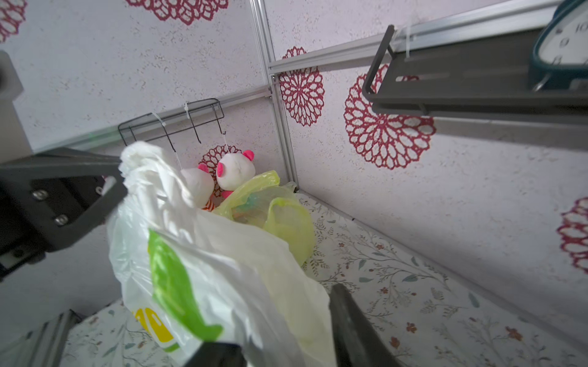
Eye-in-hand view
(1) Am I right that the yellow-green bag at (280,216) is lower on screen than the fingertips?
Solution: no
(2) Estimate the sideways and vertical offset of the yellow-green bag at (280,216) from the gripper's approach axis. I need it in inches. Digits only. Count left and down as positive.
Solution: 0.9, 5.9
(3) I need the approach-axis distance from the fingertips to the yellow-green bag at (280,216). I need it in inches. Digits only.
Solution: 10.5
